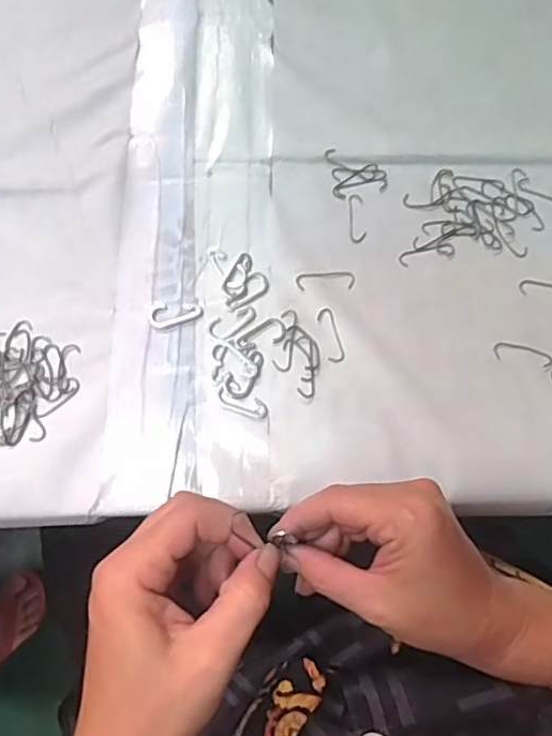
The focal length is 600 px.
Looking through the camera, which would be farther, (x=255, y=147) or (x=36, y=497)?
(x=255, y=147)

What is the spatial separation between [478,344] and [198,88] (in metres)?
0.294

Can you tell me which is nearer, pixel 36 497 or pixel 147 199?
pixel 36 497

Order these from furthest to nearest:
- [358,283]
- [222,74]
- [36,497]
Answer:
[222,74] > [358,283] > [36,497]

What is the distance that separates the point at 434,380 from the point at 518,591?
15.1cm

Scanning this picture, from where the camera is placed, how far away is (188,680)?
23.6 centimetres

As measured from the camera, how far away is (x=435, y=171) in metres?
0.453

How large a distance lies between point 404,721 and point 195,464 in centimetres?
18.7

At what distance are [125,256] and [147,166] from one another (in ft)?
0.245

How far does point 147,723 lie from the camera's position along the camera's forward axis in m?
0.232

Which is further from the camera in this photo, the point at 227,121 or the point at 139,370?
the point at 227,121

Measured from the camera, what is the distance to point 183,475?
388mm

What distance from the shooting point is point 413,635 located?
27.8 cm

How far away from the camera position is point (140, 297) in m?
0.417

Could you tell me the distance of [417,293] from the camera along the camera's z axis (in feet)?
1.402

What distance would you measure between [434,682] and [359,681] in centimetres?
3.7

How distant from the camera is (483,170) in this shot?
0.454 meters

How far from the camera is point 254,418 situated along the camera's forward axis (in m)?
0.399

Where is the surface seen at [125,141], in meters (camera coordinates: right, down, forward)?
(-0.114, -0.171, 0.450)

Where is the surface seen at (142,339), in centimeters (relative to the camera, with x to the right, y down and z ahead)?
(-9.1, -2.0, 40.9)

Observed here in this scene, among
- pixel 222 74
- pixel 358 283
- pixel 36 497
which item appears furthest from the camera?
pixel 222 74

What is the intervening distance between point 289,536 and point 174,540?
2.50 inches

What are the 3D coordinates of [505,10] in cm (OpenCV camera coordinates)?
(19.3, -30.2, 49.5)
